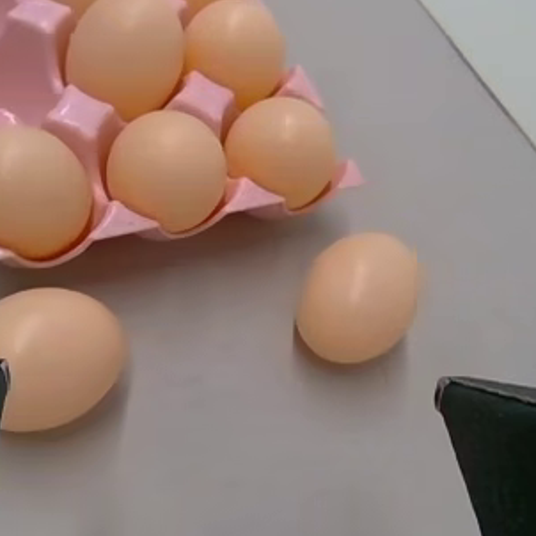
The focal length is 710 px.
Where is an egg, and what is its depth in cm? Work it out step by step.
Position in the image: (63, 339)
Endpoints: (15, 293), (82, 414)
Apparent span = sqrt((82 - 15)^2 + (414 - 293)^2) = 138 px
Real span: about 3.7 cm
Depth = focal length * real span / apparent span = 710 * 3.7 / 138 = 19.0 cm
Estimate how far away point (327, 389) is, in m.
0.220
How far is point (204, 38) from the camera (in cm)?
24.5
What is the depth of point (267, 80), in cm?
24.9
